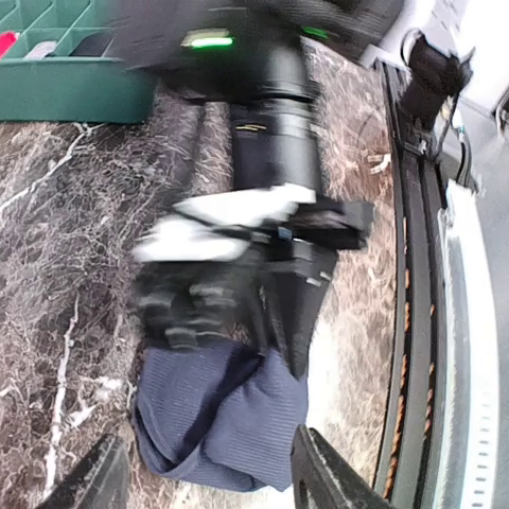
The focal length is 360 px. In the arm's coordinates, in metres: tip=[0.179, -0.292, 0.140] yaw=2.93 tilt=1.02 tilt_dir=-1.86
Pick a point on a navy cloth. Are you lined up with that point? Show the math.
Navy cloth: pixel (222, 407)
Where the gripper would land if lowered straight down: (184, 462)
Gap right in the image ≈ 0.020 m
Gap up in the image ≈ 0.031 m
Image right, in the arm's axes = (cos(yaw), sin(yaw)) = (cos(2.93), sin(2.93)) = (-0.978, 0.210)
Image up, in the arm's axes = (-sin(yaw), cos(yaw)) = (-0.210, -0.978)
Move = gap right × image right + gap up × image up = 0.020 × (-0.978, 0.210) + 0.031 × (-0.210, -0.978) = (-0.026, -0.026) m
Target = tip + move = (0.179, -0.292) + (-0.026, -0.026) = (0.153, -0.318) m
Length of the move = √((-0.026)² + (-0.026)²) = 0.037 m
Lined up (within 0.02 m)? 0.037 ≥ 0.02, so no
